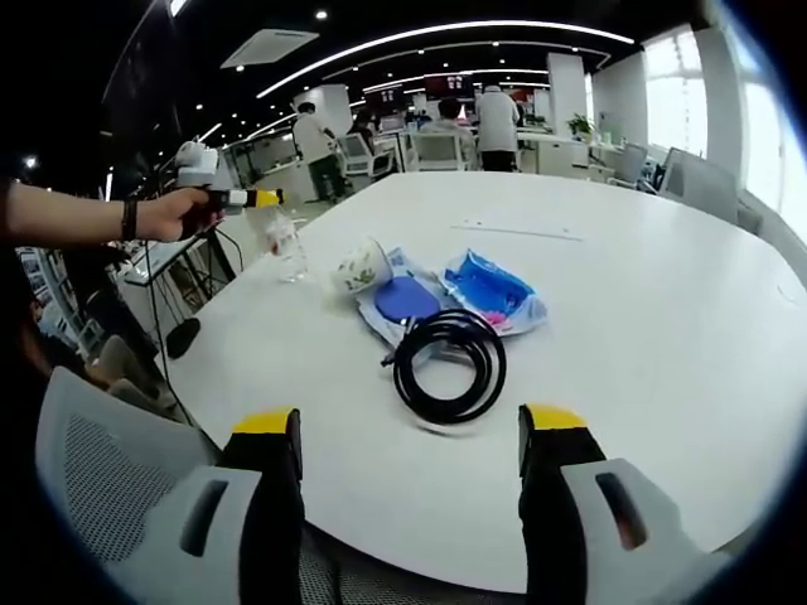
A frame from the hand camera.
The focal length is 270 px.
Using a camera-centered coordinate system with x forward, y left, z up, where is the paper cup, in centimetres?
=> (36.8, 5.8, 4.2)
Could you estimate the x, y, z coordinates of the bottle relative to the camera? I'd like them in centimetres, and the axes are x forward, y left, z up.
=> (42.7, 22.4, 11.6)
